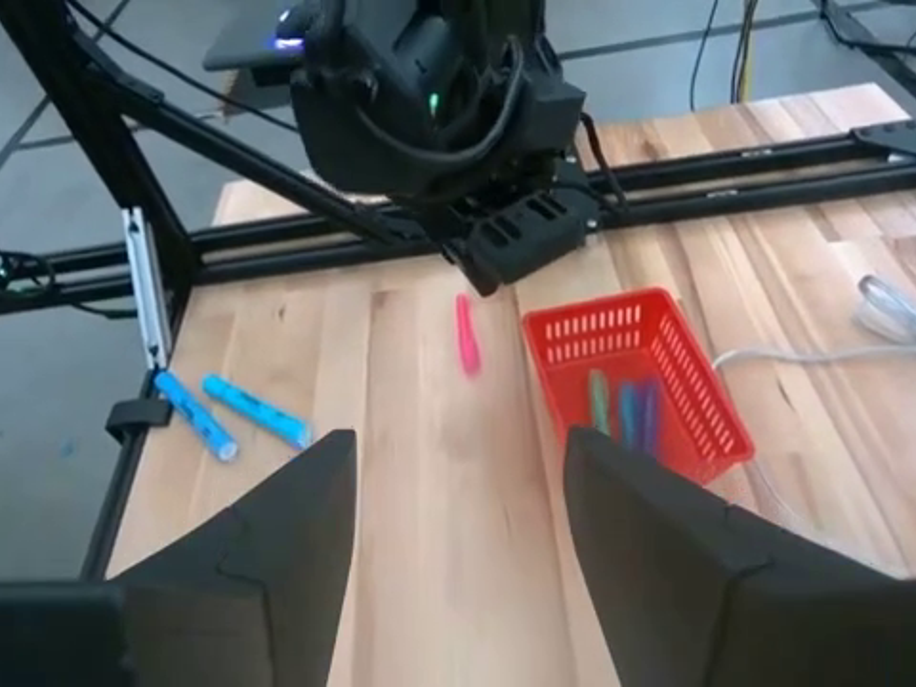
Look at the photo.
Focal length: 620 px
**Determine if the end effector, advanced 9 inches along its pointing direction, would still be short of the pink marker near (470, 352).**
Yes

**How far laterally do the gripper fingers have to travel to be aligned with the pink marker near (470, 352) in inches? Just the number. Positive means right.**
+1.7

